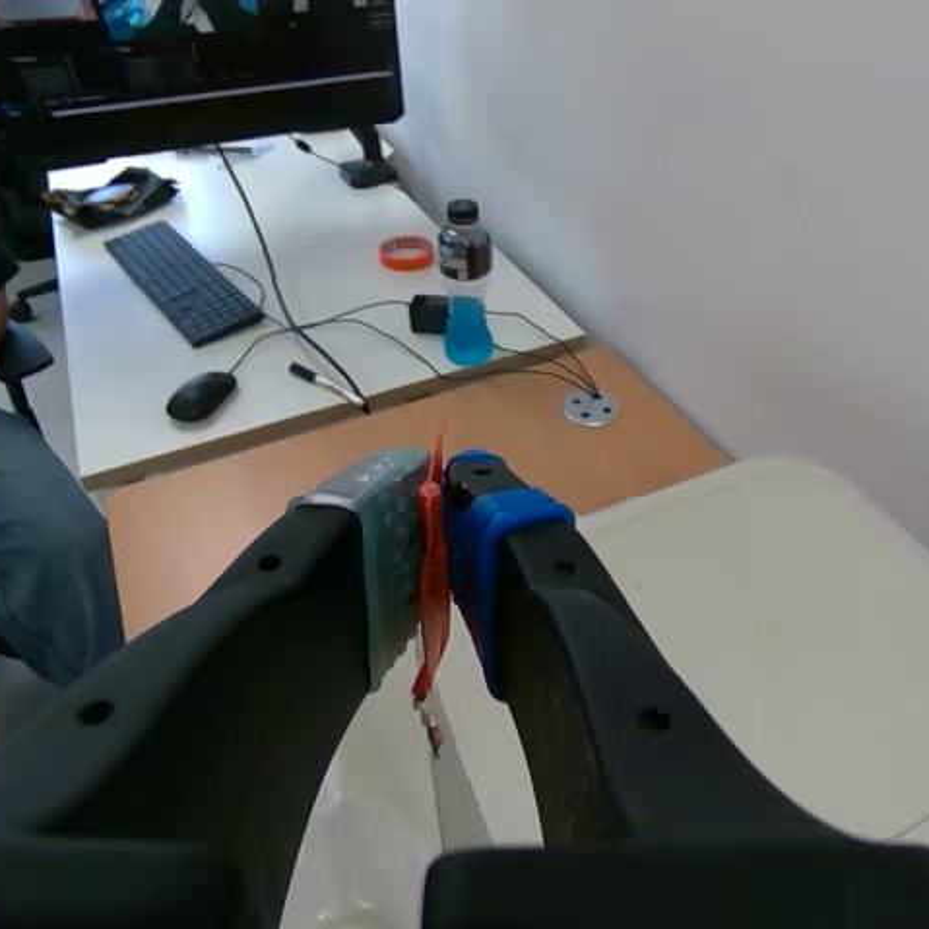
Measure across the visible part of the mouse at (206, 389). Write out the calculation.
Physical span ≈ 9.1 cm
Edges: (176, 420), (224, 372)
Span in pixels = √((224 - 176)² + (420 - 372)²) = 68 px
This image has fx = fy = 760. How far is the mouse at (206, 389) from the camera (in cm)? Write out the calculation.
Distance = focal length · physical span / span in pixels = 760 · 9.1 / 68 = 101.7 cm
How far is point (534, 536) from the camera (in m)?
0.10
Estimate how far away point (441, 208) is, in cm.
146.6
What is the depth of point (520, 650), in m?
0.09
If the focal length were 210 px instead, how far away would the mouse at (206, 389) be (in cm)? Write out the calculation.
Distance = focal length · physical span / span in pixels = 210 · 9.1 / 68 = 28.1 cm
